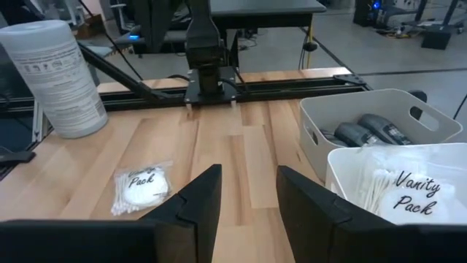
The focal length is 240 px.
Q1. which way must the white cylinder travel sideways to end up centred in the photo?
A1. right

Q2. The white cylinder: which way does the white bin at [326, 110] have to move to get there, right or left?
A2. left

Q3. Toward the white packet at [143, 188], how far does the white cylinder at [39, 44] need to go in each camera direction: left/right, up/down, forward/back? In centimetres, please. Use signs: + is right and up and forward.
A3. 19.5, -22.9, -5.3

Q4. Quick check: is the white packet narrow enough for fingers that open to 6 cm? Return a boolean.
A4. False

